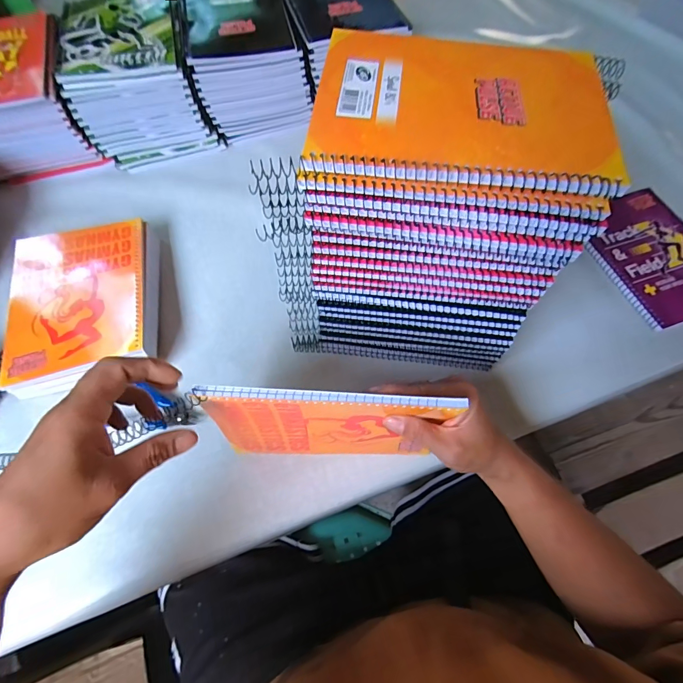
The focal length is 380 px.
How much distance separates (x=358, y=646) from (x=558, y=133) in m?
0.42

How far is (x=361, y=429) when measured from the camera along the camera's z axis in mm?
337

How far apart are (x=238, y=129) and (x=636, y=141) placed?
666 mm

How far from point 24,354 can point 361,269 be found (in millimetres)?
364

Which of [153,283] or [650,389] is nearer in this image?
[153,283]

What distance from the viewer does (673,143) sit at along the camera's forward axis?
0.63 metres

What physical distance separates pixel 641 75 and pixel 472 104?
680 millimetres

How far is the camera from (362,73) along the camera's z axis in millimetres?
272

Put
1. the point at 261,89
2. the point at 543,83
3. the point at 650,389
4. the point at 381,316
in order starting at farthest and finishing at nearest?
the point at 650,389, the point at 261,89, the point at 381,316, the point at 543,83

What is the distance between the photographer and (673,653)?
0.816 ft

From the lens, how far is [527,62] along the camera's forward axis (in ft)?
0.91

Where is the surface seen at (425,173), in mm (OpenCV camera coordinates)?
(51, -103, 232)

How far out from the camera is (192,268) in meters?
0.49

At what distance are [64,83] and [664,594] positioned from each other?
0.81 metres

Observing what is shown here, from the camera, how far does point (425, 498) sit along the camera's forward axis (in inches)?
22.15

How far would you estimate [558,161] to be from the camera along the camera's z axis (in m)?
0.23

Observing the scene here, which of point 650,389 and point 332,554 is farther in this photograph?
point 650,389

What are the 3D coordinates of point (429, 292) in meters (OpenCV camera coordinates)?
(0.078, -0.043, 0.335)

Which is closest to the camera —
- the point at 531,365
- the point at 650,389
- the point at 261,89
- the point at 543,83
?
the point at 543,83

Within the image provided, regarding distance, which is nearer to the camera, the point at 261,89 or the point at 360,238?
the point at 360,238

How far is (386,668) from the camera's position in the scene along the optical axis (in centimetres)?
27.6

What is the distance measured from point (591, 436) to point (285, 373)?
1.06 m

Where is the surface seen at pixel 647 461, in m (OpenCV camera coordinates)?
(0.866, 0.340, 1.075)
